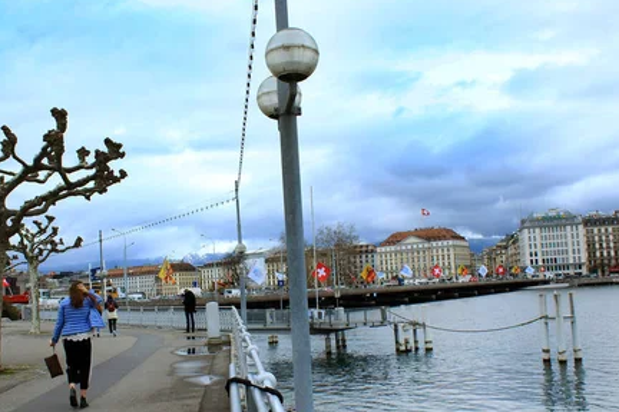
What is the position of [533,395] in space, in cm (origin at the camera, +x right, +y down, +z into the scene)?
(651, 553, 2035)

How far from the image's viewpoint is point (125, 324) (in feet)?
131

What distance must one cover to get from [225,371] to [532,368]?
1593 centimetres

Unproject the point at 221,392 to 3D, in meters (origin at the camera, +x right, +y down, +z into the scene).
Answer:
(-1.45, 3.07, 11.22)

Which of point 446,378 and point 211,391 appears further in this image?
point 446,378

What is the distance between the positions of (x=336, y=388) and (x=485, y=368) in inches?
249

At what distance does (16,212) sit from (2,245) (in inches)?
31.3

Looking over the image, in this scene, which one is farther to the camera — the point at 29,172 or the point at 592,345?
the point at 592,345

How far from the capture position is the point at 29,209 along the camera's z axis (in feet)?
47.9

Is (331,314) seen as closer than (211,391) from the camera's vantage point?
No

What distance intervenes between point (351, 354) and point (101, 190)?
20251 mm

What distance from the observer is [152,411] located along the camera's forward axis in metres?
9.59

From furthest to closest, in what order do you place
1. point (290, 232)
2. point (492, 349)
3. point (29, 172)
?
point (492, 349)
point (29, 172)
point (290, 232)

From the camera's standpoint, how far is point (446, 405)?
18.7 m

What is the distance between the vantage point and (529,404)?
18980 millimetres

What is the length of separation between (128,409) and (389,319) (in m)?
26.4

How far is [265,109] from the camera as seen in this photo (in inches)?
265

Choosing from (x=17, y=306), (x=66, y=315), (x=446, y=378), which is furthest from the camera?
(x=17, y=306)

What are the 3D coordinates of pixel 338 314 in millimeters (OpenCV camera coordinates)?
(1435, 5327, 34011)

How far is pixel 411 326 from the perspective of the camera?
33.9 m

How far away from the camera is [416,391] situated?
21656 millimetres

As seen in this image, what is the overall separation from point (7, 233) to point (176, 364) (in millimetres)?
4825

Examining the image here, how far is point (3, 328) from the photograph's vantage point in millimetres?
37469
